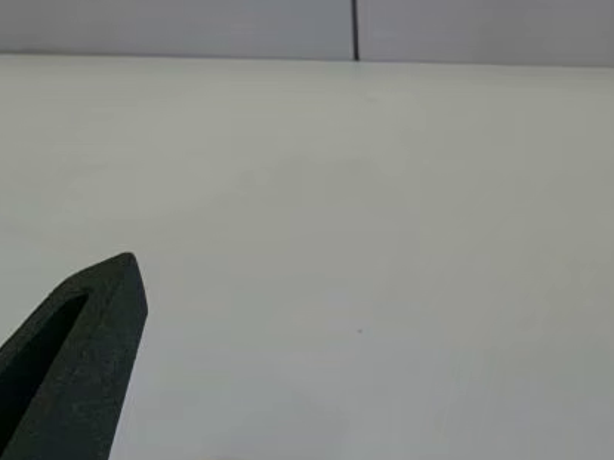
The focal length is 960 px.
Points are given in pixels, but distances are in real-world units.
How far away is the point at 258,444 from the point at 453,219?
181 mm

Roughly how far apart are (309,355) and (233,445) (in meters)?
0.06

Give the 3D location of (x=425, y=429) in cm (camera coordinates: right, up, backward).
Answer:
(4.9, -8.2, -38.4)

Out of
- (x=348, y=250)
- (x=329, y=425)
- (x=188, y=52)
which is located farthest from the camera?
(x=188, y=52)

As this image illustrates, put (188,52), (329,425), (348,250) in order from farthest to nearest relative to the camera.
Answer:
(188,52)
(348,250)
(329,425)

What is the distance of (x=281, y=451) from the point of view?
383 mm

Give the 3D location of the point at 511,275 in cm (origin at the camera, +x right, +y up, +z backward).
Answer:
(10.1, -2.3, -46.3)

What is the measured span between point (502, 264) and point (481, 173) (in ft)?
0.28

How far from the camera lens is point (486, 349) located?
0.42 metres

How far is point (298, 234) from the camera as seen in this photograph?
0.51 metres

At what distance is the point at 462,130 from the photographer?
58.5cm

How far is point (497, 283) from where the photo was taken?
45.9cm

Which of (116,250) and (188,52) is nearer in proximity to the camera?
(116,250)

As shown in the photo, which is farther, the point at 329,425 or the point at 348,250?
the point at 348,250

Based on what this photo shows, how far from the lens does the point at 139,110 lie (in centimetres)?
63.8

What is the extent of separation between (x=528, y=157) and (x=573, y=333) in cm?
15.6

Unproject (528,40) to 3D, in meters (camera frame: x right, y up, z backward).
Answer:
(0.149, 0.126, -0.638)

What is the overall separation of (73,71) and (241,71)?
0.385ft

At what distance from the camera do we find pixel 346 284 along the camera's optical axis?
1.542 feet

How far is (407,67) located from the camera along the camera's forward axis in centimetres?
66.4

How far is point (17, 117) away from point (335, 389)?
334 millimetres

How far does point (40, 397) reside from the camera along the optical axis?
9.5cm

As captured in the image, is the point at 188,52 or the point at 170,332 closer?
the point at 170,332
